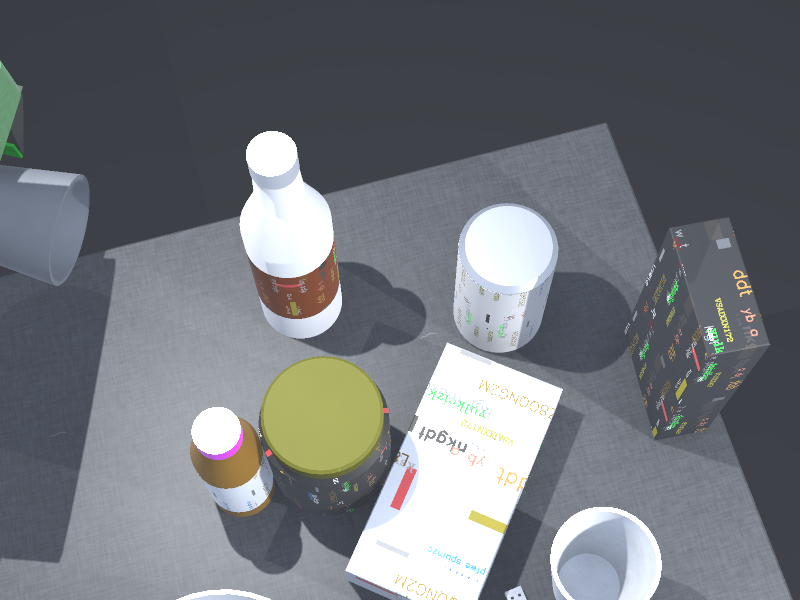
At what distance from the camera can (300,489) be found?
0.85 m

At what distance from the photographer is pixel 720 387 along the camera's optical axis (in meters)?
0.83

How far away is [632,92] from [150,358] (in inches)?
44.28

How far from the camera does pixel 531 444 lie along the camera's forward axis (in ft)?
2.93

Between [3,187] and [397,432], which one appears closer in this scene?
[3,187]

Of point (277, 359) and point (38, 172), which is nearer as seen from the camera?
point (38, 172)

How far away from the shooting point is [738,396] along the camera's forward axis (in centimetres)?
172.1

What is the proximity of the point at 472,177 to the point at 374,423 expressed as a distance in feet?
0.87

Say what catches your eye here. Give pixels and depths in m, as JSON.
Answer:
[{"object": "jar", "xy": [326, 435], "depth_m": 0.825}, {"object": "bottle", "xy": [289, 241], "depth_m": 0.822}]

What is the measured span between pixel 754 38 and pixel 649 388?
1157 mm

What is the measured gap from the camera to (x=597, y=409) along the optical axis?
0.94 metres

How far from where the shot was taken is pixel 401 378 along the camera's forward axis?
0.95 metres

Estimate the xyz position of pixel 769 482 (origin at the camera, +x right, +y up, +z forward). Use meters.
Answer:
(0.476, -0.235, 1.677)

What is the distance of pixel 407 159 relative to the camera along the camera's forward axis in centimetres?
185.6

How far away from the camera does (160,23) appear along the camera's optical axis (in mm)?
1945

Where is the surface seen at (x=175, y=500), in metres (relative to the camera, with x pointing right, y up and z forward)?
(-0.159, -0.142, 0.920)

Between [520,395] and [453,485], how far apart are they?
0.08m
